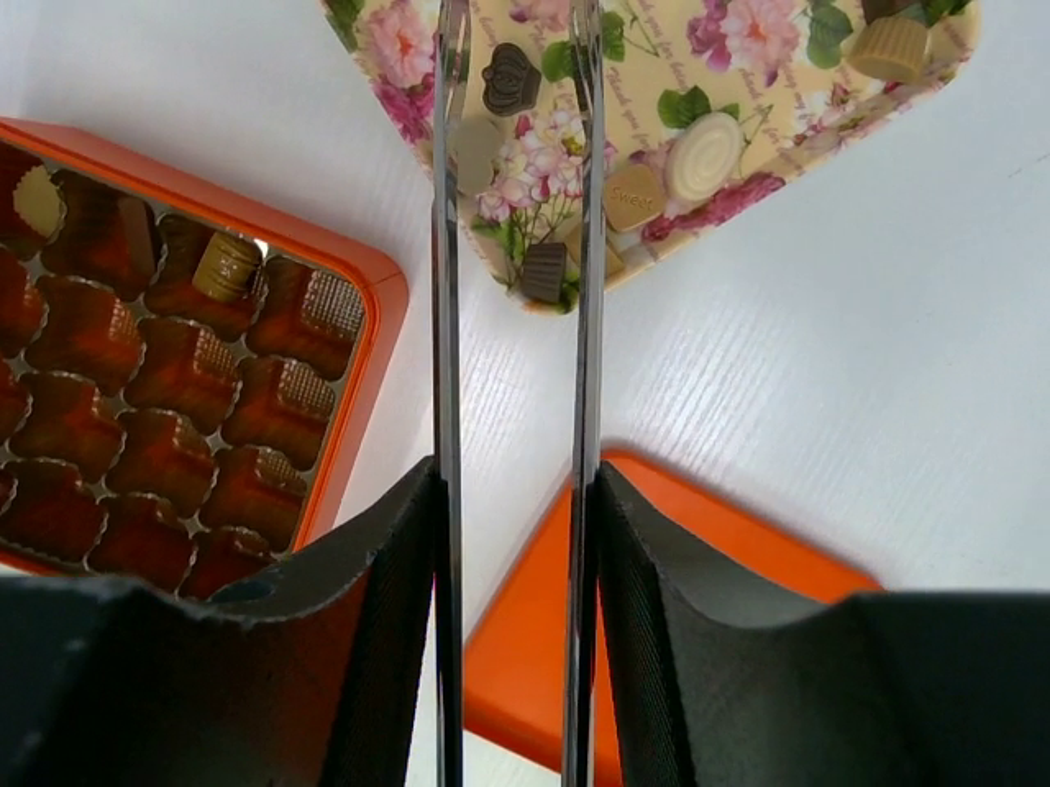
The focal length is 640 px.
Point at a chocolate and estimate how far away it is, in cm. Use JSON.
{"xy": [512, 77], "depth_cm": 24.9}
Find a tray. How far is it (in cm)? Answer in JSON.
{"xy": [676, 69], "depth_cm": 25.9}
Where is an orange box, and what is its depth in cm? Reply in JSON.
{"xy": [161, 189], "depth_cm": 23.9}
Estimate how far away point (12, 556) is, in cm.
28.1
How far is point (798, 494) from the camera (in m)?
0.314
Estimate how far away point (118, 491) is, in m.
0.277
